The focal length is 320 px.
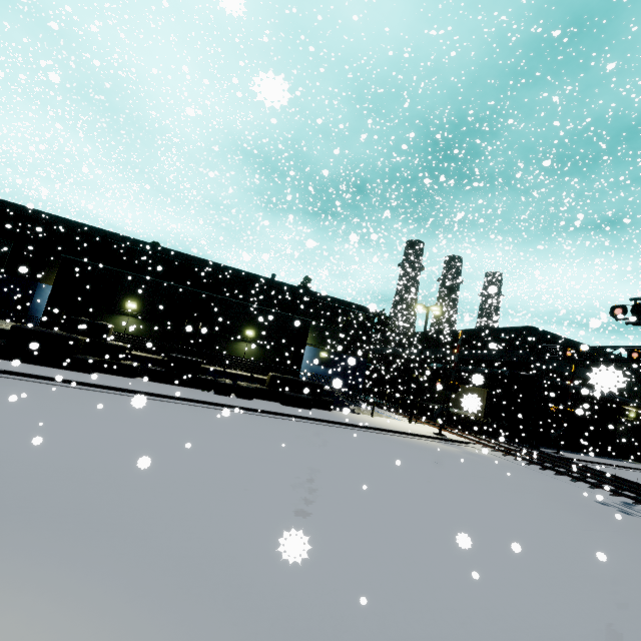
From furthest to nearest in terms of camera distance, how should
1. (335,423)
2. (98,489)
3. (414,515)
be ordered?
(335,423) → (414,515) → (98,489)

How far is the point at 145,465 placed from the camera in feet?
13.7

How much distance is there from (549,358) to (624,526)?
63.8 feet

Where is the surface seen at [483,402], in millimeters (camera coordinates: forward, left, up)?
(28203, -14322, -7183)

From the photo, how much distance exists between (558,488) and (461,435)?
9.35m

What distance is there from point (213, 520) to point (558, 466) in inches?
869

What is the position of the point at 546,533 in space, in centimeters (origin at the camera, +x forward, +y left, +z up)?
(884, -623, -587)

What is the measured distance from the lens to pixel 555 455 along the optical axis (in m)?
25.4

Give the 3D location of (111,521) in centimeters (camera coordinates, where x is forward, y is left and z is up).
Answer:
(525, 342, -329)

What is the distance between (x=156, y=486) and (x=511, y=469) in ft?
58.2

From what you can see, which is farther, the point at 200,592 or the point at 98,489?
the point at 98,489

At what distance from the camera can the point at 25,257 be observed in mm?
26344

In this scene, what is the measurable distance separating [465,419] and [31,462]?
30432 millimetres

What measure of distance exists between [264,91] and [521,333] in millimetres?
36311

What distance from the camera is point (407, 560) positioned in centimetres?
595

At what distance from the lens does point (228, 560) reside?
16.1ft

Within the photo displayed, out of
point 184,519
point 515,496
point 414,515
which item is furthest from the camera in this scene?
point 515,496

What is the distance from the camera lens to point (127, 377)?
18.8 meters

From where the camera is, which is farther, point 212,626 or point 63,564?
point 63,564

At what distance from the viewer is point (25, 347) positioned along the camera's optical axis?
54.2 ft

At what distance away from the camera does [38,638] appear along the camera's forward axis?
3.13 metres

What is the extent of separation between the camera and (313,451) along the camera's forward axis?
485 inches

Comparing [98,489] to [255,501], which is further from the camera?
[255,501]
